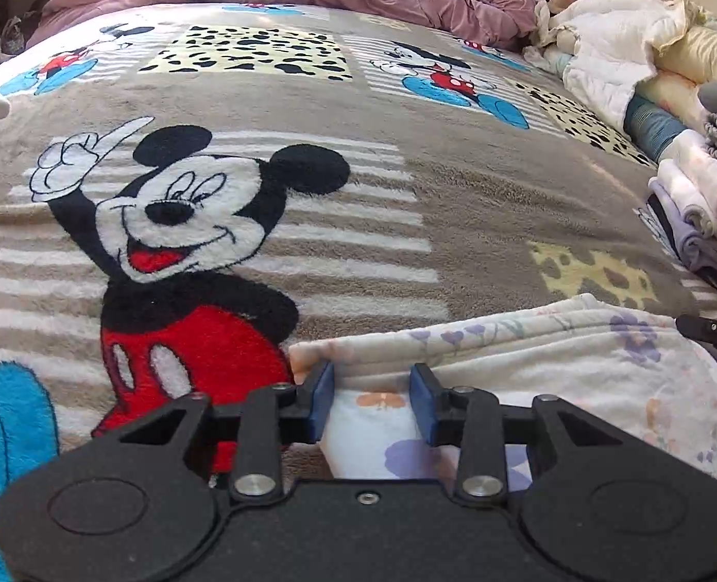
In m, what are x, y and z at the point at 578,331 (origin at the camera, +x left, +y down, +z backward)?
(-0.120, 0.023, -0.185)

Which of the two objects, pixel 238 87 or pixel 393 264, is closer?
pixel 393 264

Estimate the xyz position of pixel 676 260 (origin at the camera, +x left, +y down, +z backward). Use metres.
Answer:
(-0.365, -0.034, -0.328)

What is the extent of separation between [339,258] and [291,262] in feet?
0.087

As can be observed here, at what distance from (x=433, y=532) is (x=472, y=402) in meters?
0.047

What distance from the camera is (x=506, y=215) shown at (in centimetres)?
27.4

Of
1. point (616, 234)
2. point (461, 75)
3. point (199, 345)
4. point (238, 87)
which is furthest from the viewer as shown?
point (461, 75)

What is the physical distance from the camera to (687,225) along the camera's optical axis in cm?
31.9

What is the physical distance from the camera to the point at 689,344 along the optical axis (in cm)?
21.2

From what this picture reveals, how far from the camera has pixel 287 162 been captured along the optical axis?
0.834ft

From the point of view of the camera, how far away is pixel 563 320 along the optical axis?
0.616 feet

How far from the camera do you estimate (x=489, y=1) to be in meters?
0.944

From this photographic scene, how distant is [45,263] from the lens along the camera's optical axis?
0.159 m

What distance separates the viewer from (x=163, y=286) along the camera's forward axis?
169 millimetres

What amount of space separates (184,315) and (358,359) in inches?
3.22

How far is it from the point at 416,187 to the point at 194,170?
156 mm

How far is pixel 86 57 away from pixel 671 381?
2.517 feet

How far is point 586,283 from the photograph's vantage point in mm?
249

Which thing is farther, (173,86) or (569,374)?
(173,86)

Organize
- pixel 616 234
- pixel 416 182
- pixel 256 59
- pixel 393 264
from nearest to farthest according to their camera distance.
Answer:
pixel 393 264
pixel 416 182
pixel 616 234
pixel 256 59

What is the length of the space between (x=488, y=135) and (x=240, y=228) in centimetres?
30.6

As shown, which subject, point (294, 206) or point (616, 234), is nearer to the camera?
point (294, 206)

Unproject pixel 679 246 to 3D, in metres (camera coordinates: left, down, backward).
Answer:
(-0.367, -0.049, -0.323)
